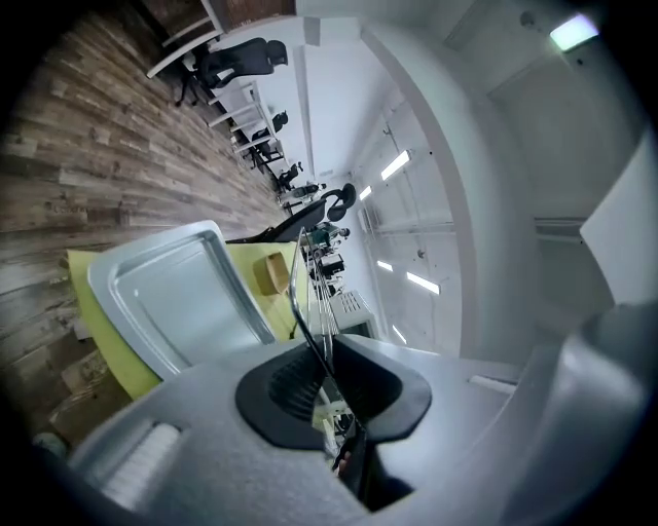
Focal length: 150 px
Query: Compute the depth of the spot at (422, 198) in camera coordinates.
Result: I'd say 304.3 centimetres.
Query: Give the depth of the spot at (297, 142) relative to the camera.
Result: 324.4 centimetres, roughly.
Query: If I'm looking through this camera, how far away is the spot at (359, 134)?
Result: Its depth is about 329.1 centimetres.
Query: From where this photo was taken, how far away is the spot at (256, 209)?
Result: Looks like 257.6 centimetres.
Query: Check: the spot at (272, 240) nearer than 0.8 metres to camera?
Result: Yes.
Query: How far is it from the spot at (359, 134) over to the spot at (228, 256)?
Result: It's about 459.3 centimetres.
